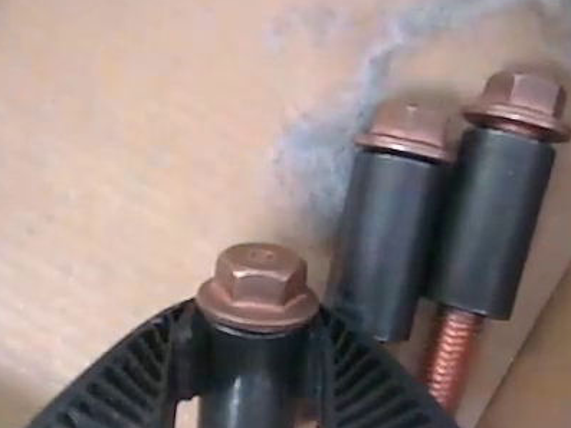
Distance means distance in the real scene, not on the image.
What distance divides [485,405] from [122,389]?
86 mm

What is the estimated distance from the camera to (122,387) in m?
0.102

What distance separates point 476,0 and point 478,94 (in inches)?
0.81

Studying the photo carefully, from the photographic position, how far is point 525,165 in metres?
0.125

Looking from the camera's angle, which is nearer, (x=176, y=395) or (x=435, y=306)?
(x=176, y=395)

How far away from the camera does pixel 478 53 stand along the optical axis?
0.141 m

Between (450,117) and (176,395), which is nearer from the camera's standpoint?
(176,395)

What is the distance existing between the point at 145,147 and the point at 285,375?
0.200 feet

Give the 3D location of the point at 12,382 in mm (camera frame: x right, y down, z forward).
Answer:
(-61, 38, 148)

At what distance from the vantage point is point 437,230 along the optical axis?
13.3 centimetres

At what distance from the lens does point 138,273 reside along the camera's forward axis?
146 mm

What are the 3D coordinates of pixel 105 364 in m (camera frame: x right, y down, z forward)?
(-0.029, 0.024, 0.106)

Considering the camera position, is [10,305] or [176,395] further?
[10,305]

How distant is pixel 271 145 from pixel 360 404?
6.4 centimetres

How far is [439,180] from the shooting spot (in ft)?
0.421

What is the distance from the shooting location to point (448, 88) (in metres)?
0.141

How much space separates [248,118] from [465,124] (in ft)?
0.156

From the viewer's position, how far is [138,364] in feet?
0.353

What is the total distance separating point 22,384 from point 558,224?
126 mm

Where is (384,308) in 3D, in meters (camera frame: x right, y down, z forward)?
(0.020, 0.019, 0.130)

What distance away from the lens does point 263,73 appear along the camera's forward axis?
0.469 feet
